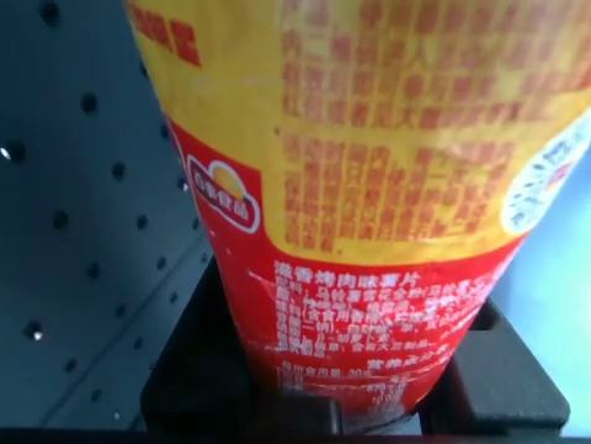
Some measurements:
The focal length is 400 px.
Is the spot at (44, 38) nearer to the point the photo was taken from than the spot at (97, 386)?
yes

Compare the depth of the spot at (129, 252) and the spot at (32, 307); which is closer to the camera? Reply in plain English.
Of the spot at (129, 252) and the spot at (32, 307), the camera is closer to the spot at (32, 307).

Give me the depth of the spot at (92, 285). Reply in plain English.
Relative to the camera, the spot at (92, 285) sits at a depth of 13.7 cm.

